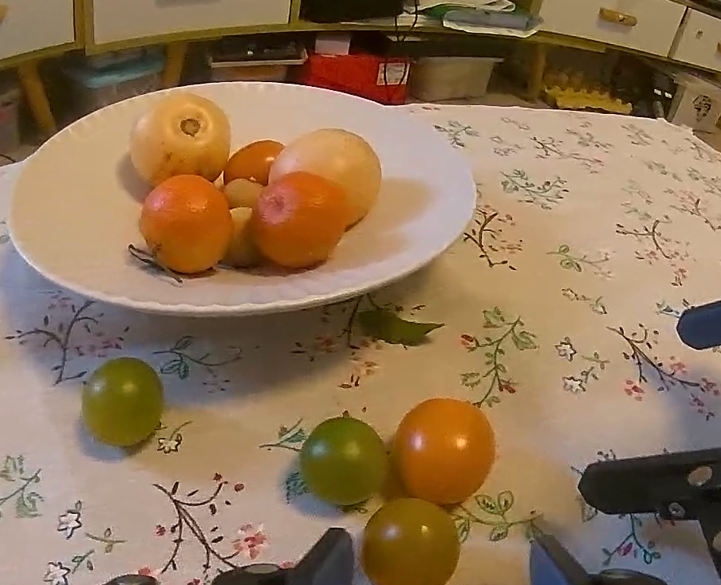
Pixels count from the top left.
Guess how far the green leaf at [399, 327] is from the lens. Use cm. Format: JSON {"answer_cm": 24.6}
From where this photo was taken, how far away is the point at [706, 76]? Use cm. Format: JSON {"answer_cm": 149.5}
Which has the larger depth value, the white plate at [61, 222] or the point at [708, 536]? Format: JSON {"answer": "white plate at [61, 222]"}
